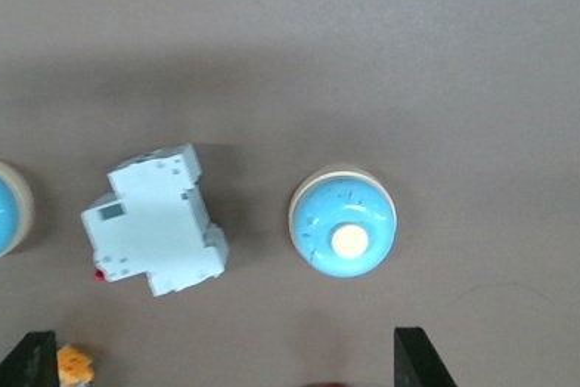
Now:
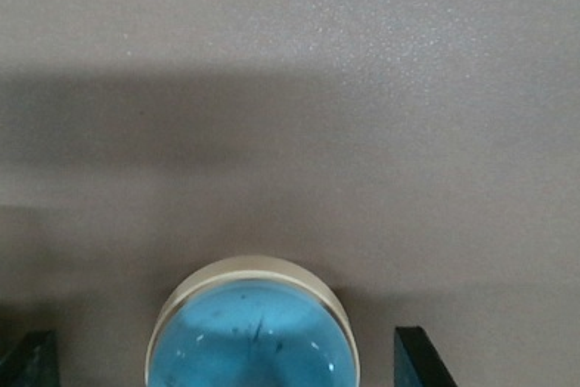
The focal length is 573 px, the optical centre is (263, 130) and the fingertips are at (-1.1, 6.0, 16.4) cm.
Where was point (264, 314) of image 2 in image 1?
[351, 190]
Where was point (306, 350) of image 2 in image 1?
[371, 208]
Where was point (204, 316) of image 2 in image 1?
[323, 191]
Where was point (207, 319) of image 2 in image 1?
[324, 193]
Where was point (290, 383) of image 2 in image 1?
[365, 220]
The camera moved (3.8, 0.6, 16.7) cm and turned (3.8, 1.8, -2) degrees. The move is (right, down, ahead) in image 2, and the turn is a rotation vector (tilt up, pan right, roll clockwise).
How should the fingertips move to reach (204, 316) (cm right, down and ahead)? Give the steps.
Same point in image 1: (323, 191)
Lens distortion: small
Without the rotation = (323, 191) rotated by (-3.8, -1.8, 2) degrees = (302, 231)
Shift in x = 302 - 204 = 98 px
Pixels from centre = 302 - 263 = 39 px
Depth = (focal length * move right - pixels from centre * move ahead) / shift = (573 * 3.8 - 39 * 16.7) / 98 = (2177.4 - 651.3) / 98 = 1526.1 / 98 = 15.6 cm
Right of the camera = (x - centre x) * depth / focal length = (204 - 263) * 15.6 / 573 = -1.6 cm
Down from the camera = (y - centre y) * depth / focal length = (316 - 130) * 15.6 / 573 = 5.1 cm
Offset = (right, down, depth) - fingertips = (-1.6, 5.1, 15.6) - (-1.1, 6.0, 16.4) = (-0.5, -0.9, -0.8) cm
Between the fingers? yes
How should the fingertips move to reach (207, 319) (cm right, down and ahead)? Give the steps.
Same point in image 1: (324, 193)
Lens distortion: small
Without the rotation = (324, 193) rotated by (-3.8, -1.8, 2) degrees = (303, 233)
Shift in x = 303 - 207 = 96 px
Pixels from centre = 303 - 263 = 40 px
Depth = (focal length * move right - pixels from centre * move ahead) / shift = (573 * 3.8 - 40 * 16.7) / 96 = (2177.4 - 668) / 96 = 1509.4 / 96 = 15.7 cm
Right of the camera = (x - centre x) * depth / focal length = (207 - 263) * 15.7 / 573 = -1.5 cm
Down from the camera = (y - centre y) * depth / focal length = (319 - 130) * 15.7 / 573 = 5.2 cm
Offset = (right, down, depth) - fingertips = (-1.5, 5.2, 15.7) - (-1.1, 6.0, 16.4) = (-0.4, -0.8, -0.7) cm
Between the fingers? yes
